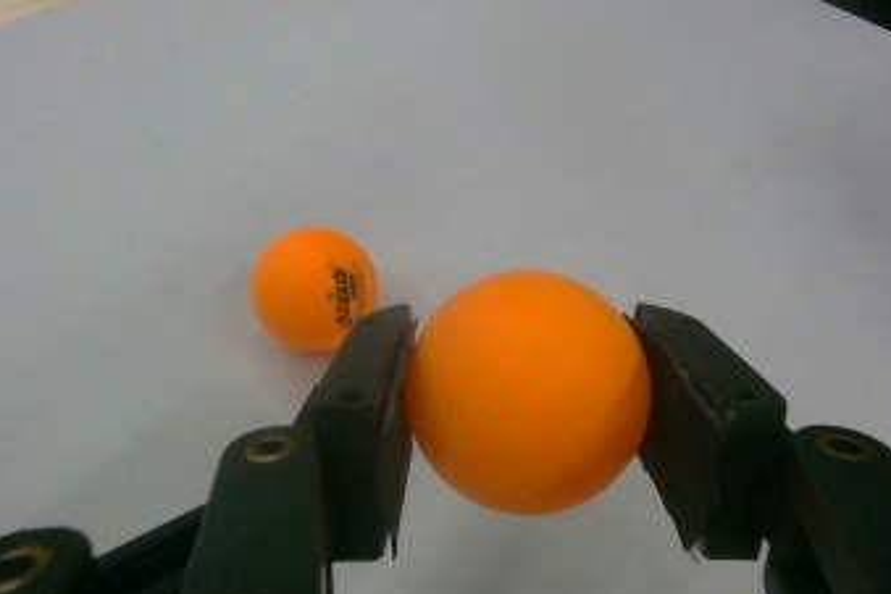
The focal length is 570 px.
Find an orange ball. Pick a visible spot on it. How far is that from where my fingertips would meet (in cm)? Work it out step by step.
Where the fingertips would meet: at (516, 353), depth ~ 11.4 cm
Orange ball: at (314, 282), depth ~ 16.8 cm
Ahead = object depth - fingertip depth = 16.8 - 11.4 = 5.4 cm
Right of the fingertips ~ -5.5 cm
Down from the fingertips ~ -1.7 cm
Straight-line distance = sqrt(ahead**2 + right**2 + down**2) = sqrt(5.4**2 + (-5.5)**2 + (-1.7)**2) = 7.9 cm
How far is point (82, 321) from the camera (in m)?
0.191
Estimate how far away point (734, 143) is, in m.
0.293
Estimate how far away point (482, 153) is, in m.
0.263
